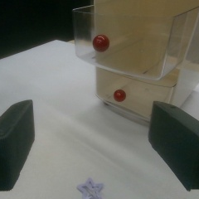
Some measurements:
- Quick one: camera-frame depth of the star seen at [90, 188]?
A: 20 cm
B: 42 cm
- A
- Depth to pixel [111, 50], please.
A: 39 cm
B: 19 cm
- B
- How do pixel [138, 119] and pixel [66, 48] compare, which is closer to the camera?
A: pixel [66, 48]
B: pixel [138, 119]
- B
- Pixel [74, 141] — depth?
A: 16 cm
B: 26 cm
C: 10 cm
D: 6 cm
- B
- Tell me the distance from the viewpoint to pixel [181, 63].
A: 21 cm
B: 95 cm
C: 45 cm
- A
